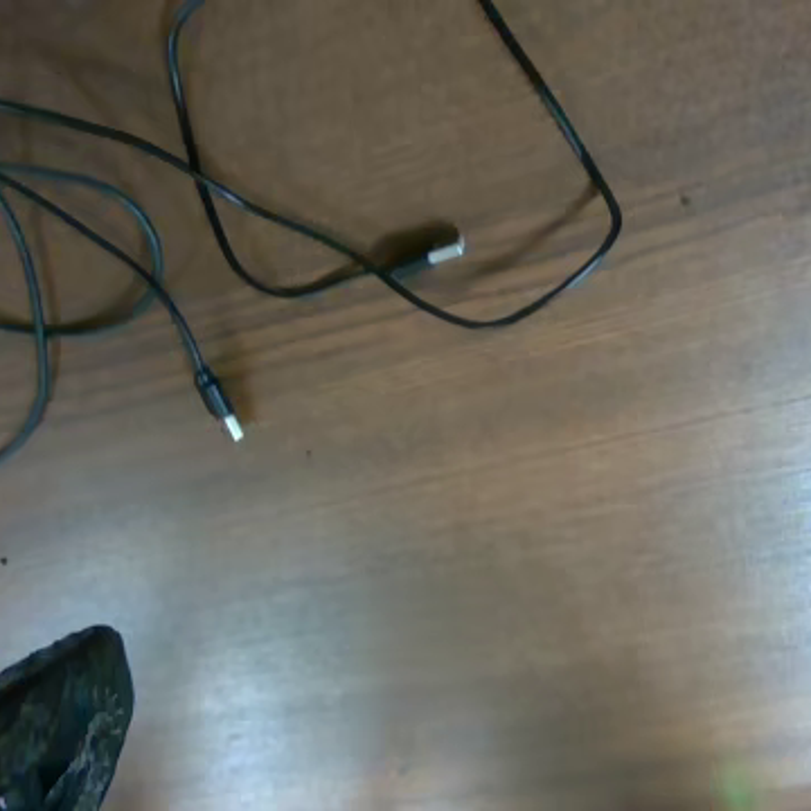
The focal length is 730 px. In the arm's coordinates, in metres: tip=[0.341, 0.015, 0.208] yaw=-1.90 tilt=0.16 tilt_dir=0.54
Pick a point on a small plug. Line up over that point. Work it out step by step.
Small plug: at (210, 390)
Going straight down, the gripper lands at: (555, 321)
Error right in the image ≈ -0.151 m
Error up in the image ≈ -0.036 m
Image right, in the arm's axes = (cos(yaw), sin(yaw)) = (cos(-1.90), sin(-1.90)) = (-0.323, -0.946)
Image up, in the arm's axes = (-sin(yaw), cos(yaw)) = (0.946, -0.323)
Move = error right · image right + error up · image up = -0.151 · (-0.323, -0.946) + (-0.036) · (0.946, -0.323) = (0.015, 0.154) m
Goal = tip + move = (0.341, 0.015) + (0.015, 0.154) = (0.356, 0.169) m
Distance to move = √(0.015² + 0.154²) = 0.155 m
Lined up before moving (within 0.02 m)? 0.155 ≥ 0.02, so no
